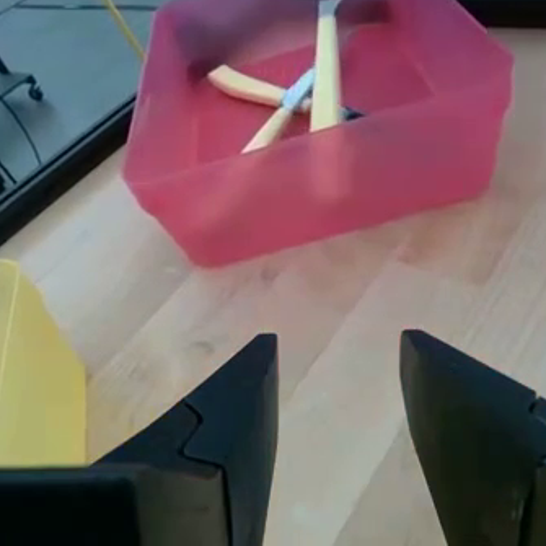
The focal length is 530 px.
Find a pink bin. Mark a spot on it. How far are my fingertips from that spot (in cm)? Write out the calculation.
Where the fingertips would meet: at (333, 350), depth: about 11.0 cm
Pink bin: at (313, 189), depth: about 25.1 cm
Forward = object depth - fingertip depth = 25.1 - 11.0 = 14.1 cm
Right of the fingertips: about 0.4 cm
Down from the fingertips: about -5.1 cm
Straight-line distance = sqrt(forward^2 + right^2 + down^2) = sqrt(14.1^2 + 0.4^2 + (-5.1)^2) = 15.0 cm
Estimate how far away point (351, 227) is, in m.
0.275
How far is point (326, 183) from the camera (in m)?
0.248
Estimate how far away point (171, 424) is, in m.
0.067
